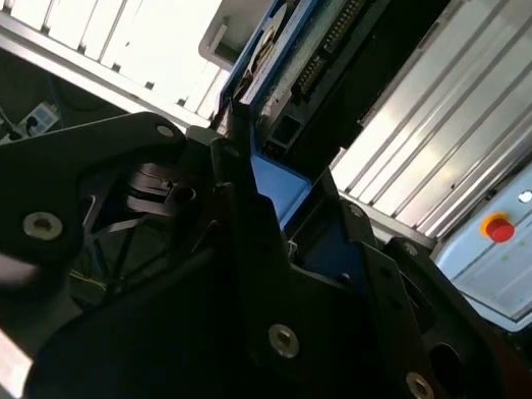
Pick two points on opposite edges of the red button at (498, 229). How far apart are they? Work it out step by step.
Physical size ≈ 2.9 cm
Opposite edges: (491, 221), (508, 239)
Size in the image = √((508 − 491)² + (239 − 221)²) = 25 px
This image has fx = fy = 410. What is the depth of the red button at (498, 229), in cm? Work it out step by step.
Distance from the camera = focal length × physical size ÷ size in the image = 410 × 2.9 ÷ 25 = 47.6 cm
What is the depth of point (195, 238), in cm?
9.7
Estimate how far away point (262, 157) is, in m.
0.124
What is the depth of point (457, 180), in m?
0.524
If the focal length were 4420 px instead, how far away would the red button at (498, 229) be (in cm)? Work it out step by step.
Distance from the camera = focal length × physical size ÷ size in the image = 4420 × 2.9 ÷ 25 = 512.7 cm
